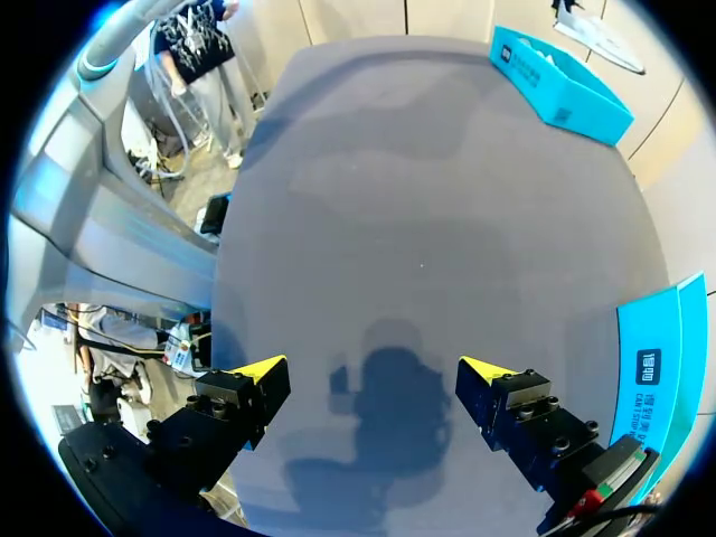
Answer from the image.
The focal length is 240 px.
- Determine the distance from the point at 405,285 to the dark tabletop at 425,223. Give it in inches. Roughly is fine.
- 3 inches
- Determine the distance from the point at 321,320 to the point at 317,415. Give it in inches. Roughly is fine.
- 5 inches
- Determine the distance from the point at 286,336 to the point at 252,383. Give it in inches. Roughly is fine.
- 8 inches
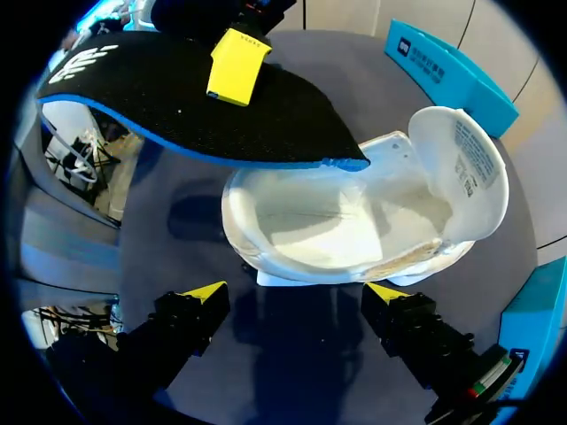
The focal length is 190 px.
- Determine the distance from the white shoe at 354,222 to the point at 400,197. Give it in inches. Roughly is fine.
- 2 inches
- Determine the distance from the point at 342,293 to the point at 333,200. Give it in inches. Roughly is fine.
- 4 inches
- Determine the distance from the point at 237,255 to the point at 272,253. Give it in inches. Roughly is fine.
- 4 inches
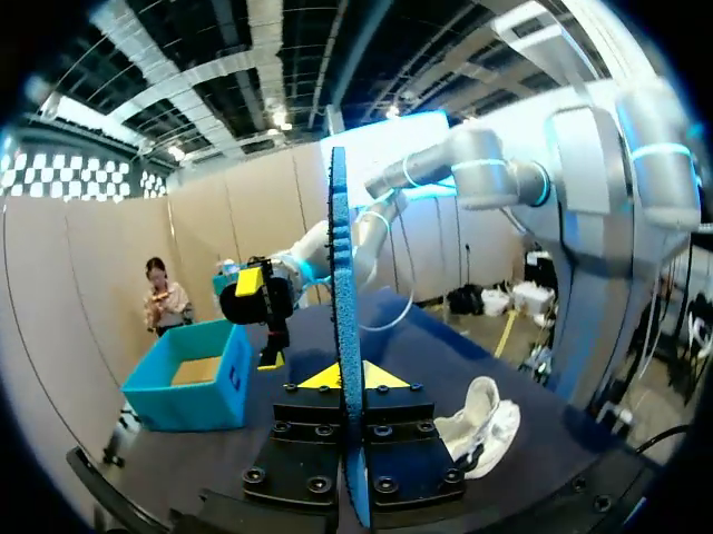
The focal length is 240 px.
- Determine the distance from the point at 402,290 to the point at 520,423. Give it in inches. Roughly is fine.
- 85 inches
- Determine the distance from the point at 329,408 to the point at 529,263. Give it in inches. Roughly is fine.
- 109 inches
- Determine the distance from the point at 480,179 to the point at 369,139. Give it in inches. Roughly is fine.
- 58 inches
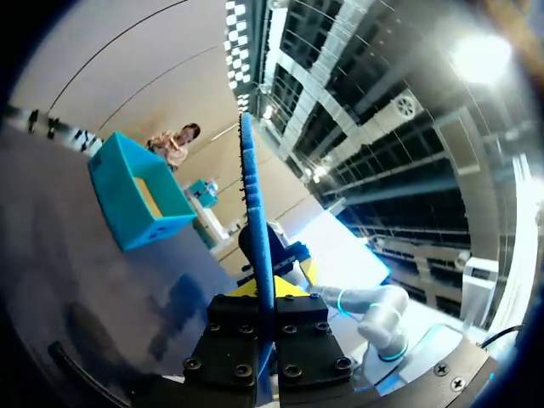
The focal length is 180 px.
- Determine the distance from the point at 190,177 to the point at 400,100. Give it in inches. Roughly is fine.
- 167 inches
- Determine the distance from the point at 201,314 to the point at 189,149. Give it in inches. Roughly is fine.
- 104 inches
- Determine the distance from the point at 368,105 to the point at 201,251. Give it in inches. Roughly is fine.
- 189 inches
